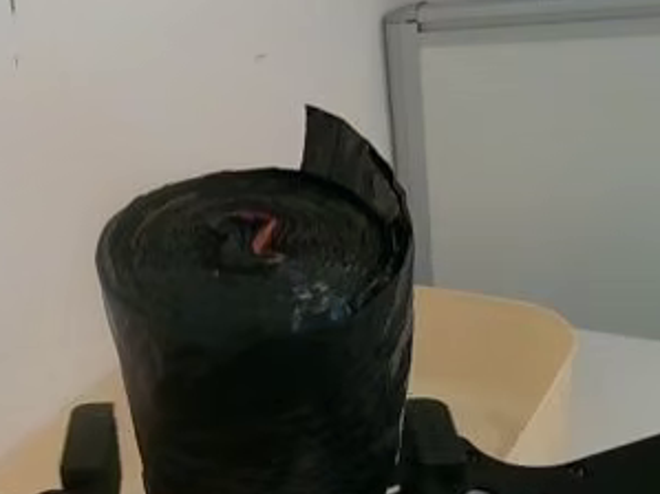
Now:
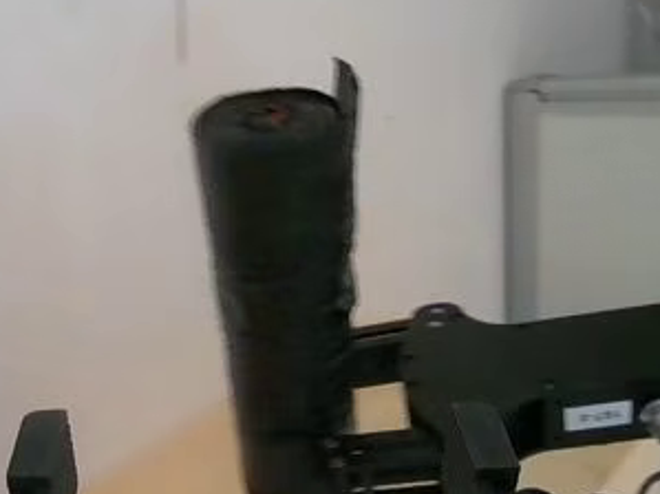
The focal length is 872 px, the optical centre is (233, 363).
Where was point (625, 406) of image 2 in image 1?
moved
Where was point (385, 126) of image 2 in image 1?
[255, 68]
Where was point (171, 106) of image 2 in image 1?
[4, 61]
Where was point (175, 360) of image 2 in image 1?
[41, 347]
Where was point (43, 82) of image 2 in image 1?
out of view
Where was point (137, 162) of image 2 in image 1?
out of view
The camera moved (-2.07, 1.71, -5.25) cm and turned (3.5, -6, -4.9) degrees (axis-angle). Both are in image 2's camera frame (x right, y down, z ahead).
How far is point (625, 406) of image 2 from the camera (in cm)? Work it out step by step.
In image 1: it moved, so can't triangulate
Depth by eye ≈ 26.9 cm
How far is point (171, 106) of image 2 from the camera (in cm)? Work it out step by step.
In image 1: (4, 61)
Lens distortion: small
With the camera's turn undone = (4, 61) rotated by (-3.5, 6, 4.9) degrees = (126, 111)
Shift in x = 126 - 171 = -45 px
Pixels from centre = 126 - 233 = -107 px
Depth = (focal length * move right - pixels from centre * move ahead) / shift = (872 * (-2.07) - (-107) * (-5.25)) / (-45) = (-1805.04 - 561.75) / (-45) = -2366.79 / (-45) = 52.6 cm
